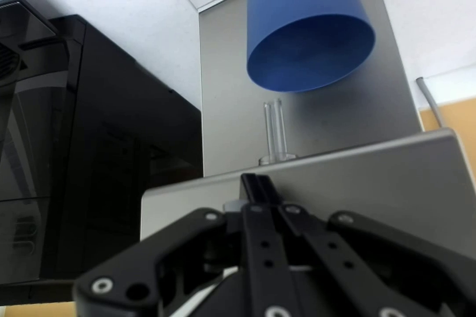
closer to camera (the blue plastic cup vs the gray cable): the blue plastic cup
